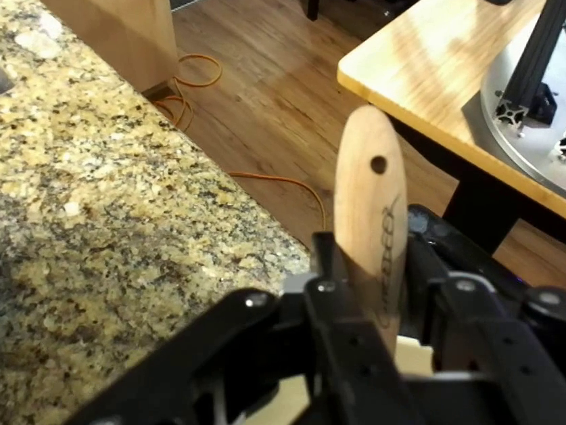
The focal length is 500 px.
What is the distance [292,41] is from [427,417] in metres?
2.066

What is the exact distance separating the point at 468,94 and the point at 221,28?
1723 mm

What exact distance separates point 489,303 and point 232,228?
1.083ft

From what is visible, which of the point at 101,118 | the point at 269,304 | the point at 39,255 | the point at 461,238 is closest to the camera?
the point at 269,304

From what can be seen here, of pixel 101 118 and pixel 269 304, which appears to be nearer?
pixel 269 304

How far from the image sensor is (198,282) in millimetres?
399

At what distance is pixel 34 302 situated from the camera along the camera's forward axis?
1.252 feet

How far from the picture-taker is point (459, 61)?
532mm

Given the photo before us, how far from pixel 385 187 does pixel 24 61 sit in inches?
21.17

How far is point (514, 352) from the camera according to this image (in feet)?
0.305

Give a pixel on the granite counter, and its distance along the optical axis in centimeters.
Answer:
[116,267], 40.3 centimeters

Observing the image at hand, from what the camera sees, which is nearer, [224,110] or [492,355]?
[492,355]

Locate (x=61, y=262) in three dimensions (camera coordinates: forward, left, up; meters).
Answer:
(0.403, 0.181, -0.041)

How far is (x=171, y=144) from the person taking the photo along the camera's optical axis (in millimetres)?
488

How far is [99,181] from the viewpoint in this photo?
456mm

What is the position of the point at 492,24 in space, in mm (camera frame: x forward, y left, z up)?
(576, -241, 216)

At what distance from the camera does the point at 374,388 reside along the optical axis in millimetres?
82

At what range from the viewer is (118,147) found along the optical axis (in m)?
0.482
